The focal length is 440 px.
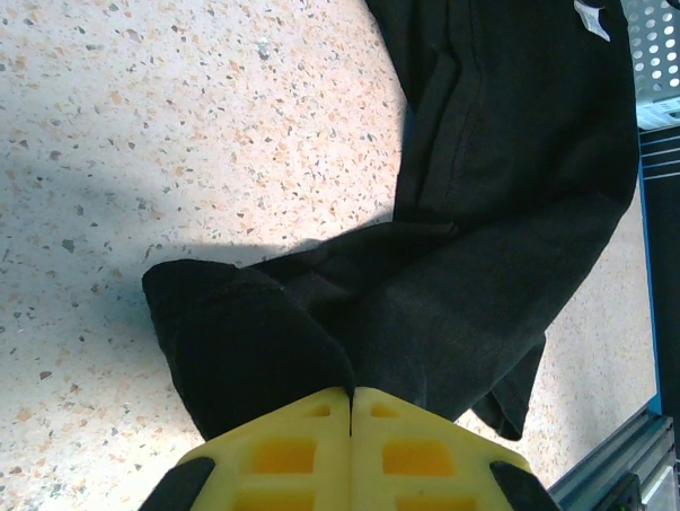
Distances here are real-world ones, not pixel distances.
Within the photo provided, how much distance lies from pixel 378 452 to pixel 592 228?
0.254 m

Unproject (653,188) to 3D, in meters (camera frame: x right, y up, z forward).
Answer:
(0.488, 0.104, 0.670)

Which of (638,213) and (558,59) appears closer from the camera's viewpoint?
(558,59)

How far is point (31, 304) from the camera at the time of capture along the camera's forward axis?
0.131m

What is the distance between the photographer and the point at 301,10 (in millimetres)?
212

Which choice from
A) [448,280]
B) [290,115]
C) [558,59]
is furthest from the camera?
[558,59]

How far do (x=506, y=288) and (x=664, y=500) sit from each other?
1.934ft

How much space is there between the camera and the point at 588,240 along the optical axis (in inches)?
10.41

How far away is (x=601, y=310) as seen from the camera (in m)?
0.474

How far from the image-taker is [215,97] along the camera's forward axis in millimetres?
177

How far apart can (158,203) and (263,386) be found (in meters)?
0.086

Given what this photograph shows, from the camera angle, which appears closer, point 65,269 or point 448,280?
point 65,269

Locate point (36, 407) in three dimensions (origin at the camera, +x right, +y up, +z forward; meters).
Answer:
(-0.090, -0.045, 0.130)

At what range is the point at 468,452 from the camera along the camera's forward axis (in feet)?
0.213

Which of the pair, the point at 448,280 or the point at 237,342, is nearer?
the point at 237,342

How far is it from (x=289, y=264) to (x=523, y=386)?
0.219 m

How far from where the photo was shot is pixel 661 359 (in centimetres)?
65.8

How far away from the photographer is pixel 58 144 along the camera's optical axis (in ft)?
0.454

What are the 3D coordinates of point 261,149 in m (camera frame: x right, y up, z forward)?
(-0.034, 0.046, 0.190)

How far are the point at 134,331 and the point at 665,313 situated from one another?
0.761 m

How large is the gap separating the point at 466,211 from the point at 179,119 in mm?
178

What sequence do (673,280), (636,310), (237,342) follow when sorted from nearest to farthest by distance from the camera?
(237,342), (636,310), (673,280)

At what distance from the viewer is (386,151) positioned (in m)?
0.247
